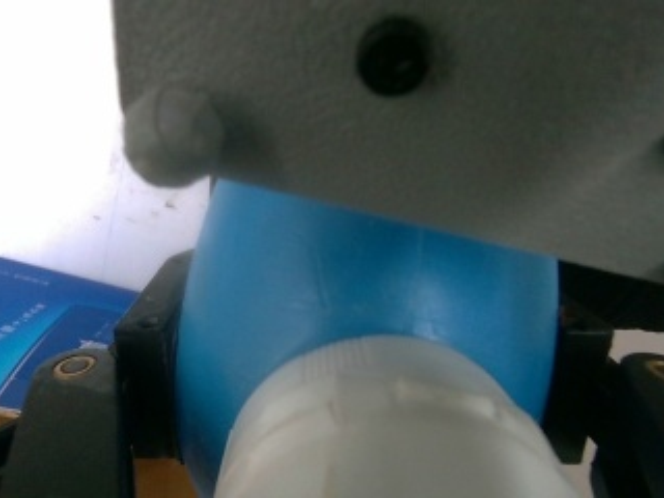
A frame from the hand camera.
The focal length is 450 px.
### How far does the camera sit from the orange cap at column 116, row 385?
This image doesn't seem to have an orange cap in it.

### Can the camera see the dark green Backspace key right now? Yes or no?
no

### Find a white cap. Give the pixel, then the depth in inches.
column 393, row 426, 1.9 inches

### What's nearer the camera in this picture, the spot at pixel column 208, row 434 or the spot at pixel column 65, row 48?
the spot at pixel column 208, row 434

